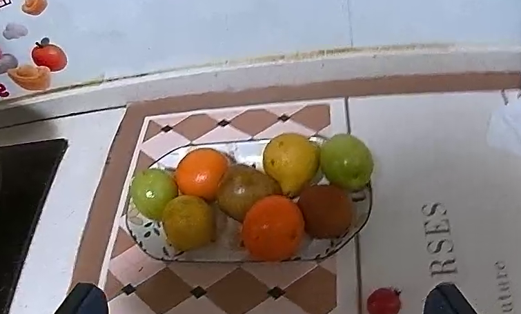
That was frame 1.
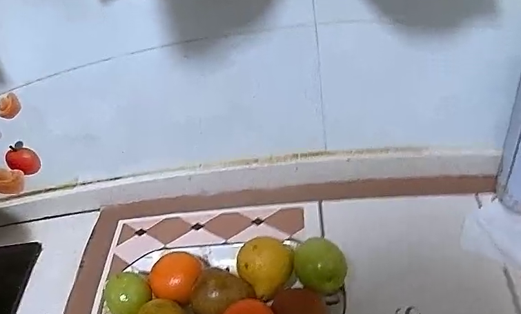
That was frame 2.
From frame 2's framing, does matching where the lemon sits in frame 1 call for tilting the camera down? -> yes
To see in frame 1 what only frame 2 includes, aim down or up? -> up
